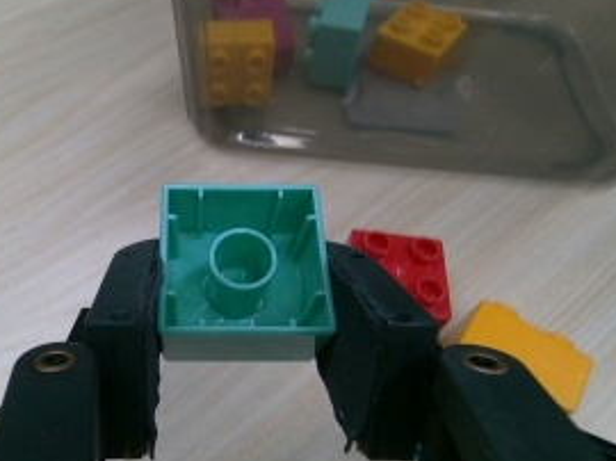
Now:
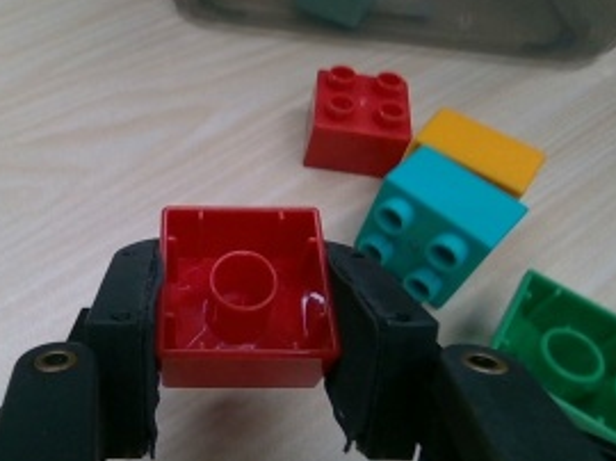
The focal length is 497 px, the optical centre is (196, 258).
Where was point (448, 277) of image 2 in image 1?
out of view
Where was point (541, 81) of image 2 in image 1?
[574, 205]
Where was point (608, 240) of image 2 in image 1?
out of view
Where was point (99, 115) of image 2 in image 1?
hidden
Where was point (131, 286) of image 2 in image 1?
on the gripper
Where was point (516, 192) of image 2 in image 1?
[566, 408]
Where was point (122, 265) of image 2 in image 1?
on the gripper
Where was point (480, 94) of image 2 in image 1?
[512, 226]
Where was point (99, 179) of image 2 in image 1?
hidden
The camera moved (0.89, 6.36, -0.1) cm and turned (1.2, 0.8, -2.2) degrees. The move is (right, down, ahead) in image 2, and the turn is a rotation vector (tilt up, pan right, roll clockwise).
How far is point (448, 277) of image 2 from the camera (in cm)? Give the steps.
Same point in image 1: out of view, so can't triangulate
Depth ~ 13.3 cm
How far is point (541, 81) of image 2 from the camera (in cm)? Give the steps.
Same point in image 1: (574, 205)
Lens distortion: small
With the camera's turn undone = (574, 205) rotated by (-1.2, -0.8, 2.2) degrees = (564, 230)
Shift in y = 230 - 81 = 149 px
Pixels from centre = 230 - 258 = -28 px
Depth = (focal length * move down - pixels from centre * move ahead) / shift = (497 * 6.36 - (-28) * (-0.1)) / 149 = (3160.92 - 2.8) / 149 = 3158.12 / 149 = 21.2 cm
